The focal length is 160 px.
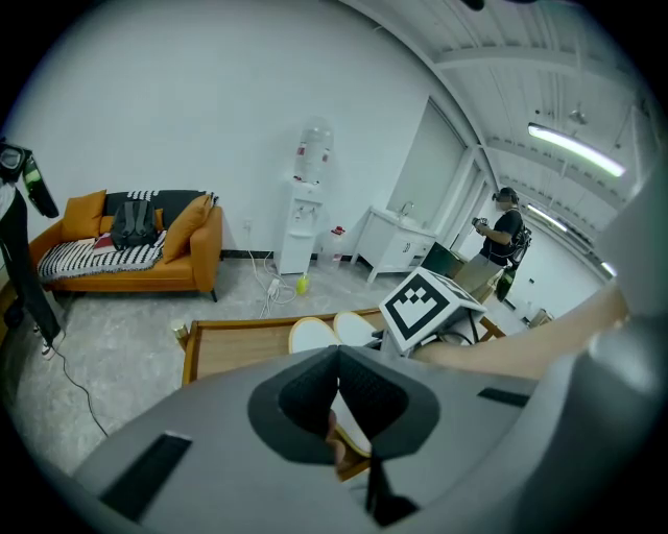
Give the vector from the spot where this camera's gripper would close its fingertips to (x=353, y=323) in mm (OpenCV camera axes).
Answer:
(43, 79, 252)

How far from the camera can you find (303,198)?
1154 mm

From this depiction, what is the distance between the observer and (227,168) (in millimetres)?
1004

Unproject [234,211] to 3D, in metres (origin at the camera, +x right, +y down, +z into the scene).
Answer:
(-0.874, -0.518, 1.231)

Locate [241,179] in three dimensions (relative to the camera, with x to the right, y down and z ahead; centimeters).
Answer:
(-75.7, -74.9, 110.9)

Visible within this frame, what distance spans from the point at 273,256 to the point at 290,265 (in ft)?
0.892

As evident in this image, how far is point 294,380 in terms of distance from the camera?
6.4cm

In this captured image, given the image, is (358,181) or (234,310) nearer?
(234,310)

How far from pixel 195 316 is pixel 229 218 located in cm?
88.2

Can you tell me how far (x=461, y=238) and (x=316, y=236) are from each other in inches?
138.84

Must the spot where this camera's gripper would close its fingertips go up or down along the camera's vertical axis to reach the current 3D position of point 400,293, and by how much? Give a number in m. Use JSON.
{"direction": "up", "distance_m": 0.027}

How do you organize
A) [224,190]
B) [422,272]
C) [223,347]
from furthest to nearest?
[224,190]
[223,347]
[422,272]

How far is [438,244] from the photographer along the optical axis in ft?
6.890

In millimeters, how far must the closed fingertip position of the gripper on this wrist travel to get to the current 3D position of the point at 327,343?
212

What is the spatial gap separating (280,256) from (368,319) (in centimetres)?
117.3

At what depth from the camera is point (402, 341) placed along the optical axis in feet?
0.409

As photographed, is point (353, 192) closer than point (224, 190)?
No

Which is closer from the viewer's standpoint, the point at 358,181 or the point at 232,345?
the point at 232,345

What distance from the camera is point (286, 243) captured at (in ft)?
4.328

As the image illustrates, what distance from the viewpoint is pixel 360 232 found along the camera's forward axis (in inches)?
76.42

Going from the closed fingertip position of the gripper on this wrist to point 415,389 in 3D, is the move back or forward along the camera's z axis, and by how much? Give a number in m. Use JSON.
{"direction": "back", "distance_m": 0.056}

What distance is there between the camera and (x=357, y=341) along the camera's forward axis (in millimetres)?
328

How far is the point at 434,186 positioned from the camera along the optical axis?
2.135m

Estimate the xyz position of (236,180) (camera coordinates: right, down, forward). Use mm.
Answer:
(-798, -737, 1094)

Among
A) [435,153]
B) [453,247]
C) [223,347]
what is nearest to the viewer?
[223,347]

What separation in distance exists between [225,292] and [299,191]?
974 mm

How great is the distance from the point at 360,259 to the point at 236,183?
1737 millimetres
